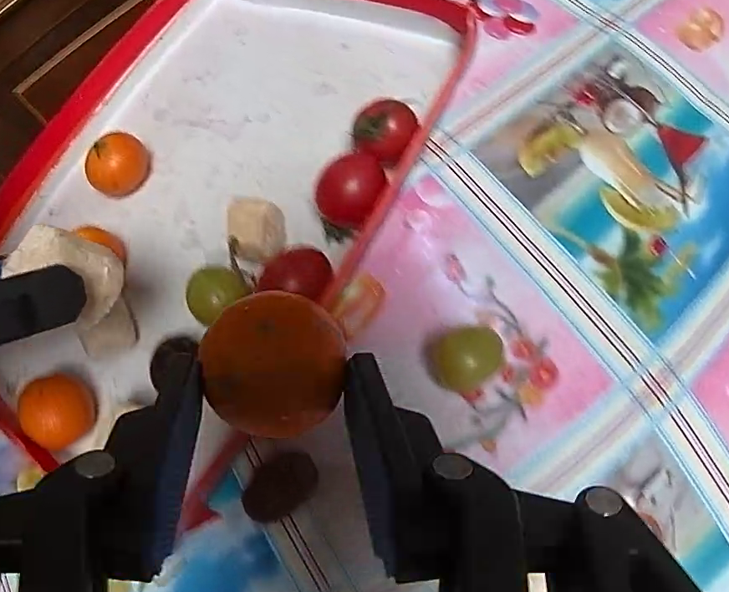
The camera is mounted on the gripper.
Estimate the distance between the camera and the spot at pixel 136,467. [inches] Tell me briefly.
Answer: The camera is 3.0 inches from the spot at pixel 136,467.
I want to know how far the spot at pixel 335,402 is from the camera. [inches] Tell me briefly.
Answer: Its depth is about 4.7 inches.
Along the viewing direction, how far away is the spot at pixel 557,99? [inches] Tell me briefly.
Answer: 9.2 inches or so.
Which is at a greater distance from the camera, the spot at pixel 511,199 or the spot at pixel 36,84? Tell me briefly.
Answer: The spot at pixel 36,84 is more distant.
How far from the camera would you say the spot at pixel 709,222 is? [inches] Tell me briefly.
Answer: 7.6 inches, roughly.
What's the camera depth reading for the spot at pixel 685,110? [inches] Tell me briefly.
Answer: Approximately 8.6 inches.
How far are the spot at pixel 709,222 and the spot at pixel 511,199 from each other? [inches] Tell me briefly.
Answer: 3.8 inches or so.
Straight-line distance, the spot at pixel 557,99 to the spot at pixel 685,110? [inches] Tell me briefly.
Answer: I'd say 2.9 inches.
